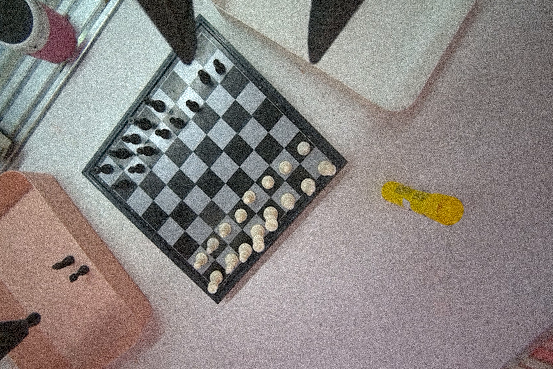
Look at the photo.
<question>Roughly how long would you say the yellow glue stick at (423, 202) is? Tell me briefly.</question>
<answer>About 9.0 centimeters, I think.</answer>
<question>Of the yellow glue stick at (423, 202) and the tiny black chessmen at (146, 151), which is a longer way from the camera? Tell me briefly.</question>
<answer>The tiny black chessmen, it's more distant.</answer>
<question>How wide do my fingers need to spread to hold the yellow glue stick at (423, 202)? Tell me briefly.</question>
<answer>Around 2.3 centimeters, I'd say.</answer>
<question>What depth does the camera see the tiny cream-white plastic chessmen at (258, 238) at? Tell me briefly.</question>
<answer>Around 26.1 centimeters.</answer>
